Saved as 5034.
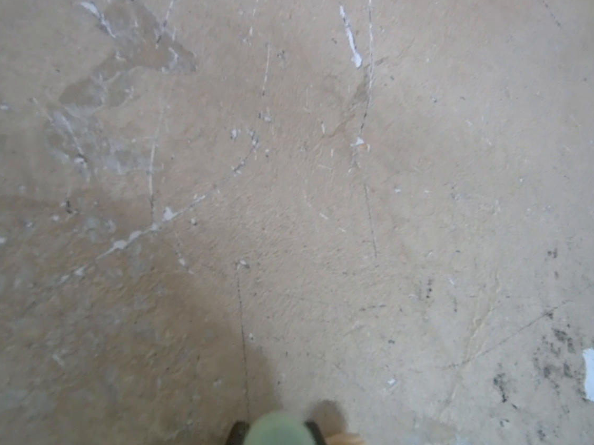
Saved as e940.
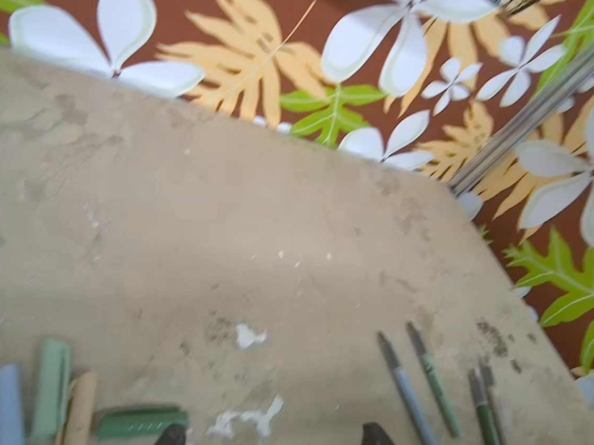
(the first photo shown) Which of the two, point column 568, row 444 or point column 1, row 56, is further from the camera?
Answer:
point column 568, row 444
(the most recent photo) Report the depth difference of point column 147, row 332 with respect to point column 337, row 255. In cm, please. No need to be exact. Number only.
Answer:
-18
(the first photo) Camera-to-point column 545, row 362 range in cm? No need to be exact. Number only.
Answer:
15
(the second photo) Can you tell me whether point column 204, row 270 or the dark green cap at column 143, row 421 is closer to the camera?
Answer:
dark green cap at column 143, row 421
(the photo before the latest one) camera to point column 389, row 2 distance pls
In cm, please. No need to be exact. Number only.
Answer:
17
